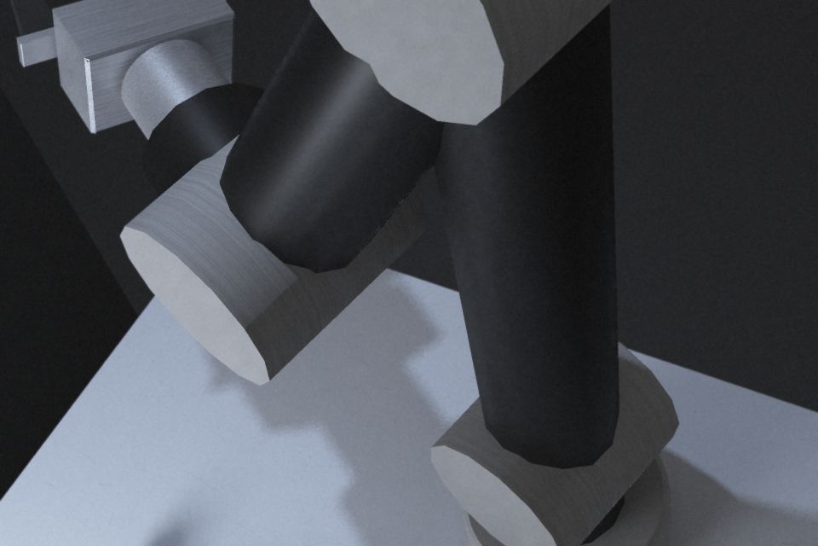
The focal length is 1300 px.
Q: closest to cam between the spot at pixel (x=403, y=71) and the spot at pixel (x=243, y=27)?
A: the spot at pixel (x=403, y=71)
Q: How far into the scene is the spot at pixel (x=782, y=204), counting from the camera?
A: ~202.4 cm
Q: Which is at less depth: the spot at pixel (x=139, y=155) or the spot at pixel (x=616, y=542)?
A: the spot at pixel (x=616, y=542)
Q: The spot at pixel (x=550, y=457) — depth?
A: ~71.7 cm
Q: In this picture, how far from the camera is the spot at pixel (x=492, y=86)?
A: ~43.2 cm
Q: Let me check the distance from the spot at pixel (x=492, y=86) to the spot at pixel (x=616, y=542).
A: ~45.0 cm
